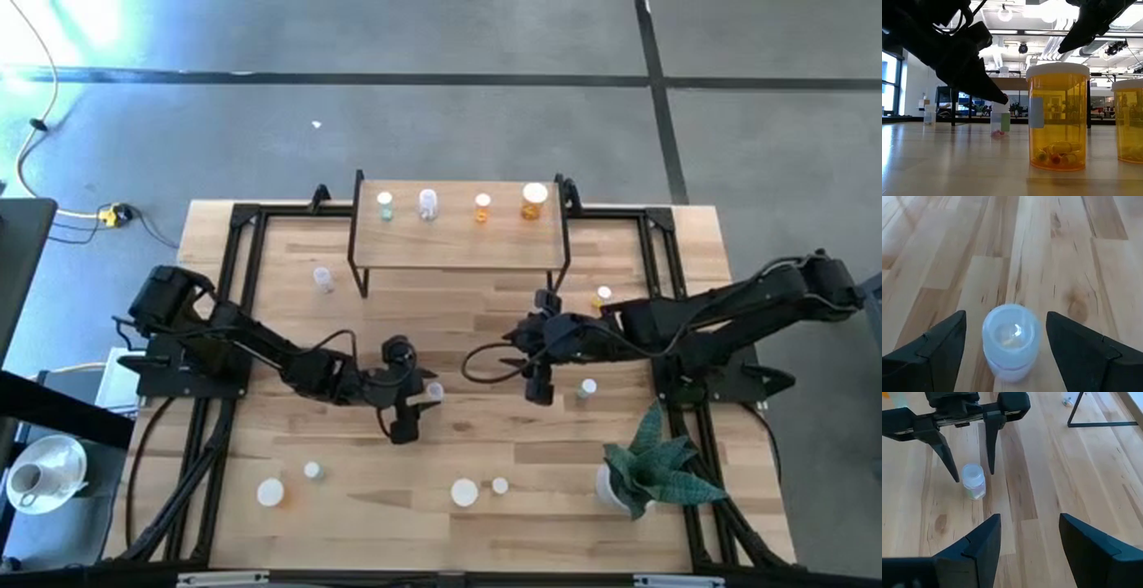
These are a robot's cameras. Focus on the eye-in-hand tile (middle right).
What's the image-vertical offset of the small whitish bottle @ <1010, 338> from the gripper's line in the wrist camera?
0.5 cm down
